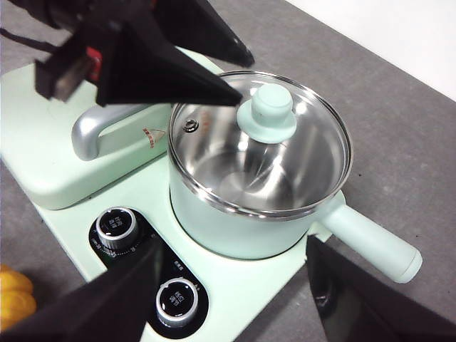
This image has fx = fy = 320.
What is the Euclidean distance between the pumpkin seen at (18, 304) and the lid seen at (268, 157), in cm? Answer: 25.1 cm.
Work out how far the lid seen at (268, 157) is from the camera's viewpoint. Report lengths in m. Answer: 0.315 m.
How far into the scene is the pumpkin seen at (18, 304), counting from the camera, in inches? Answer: 10.5 in.
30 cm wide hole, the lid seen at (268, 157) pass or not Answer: Yes.
